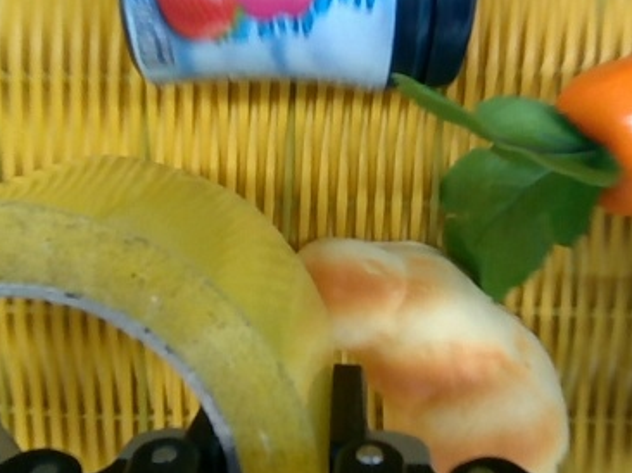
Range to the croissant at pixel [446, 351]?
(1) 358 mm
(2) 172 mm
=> 2
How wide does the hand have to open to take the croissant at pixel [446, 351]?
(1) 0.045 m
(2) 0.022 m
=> 1
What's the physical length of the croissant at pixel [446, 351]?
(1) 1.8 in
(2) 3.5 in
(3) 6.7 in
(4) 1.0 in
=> 2
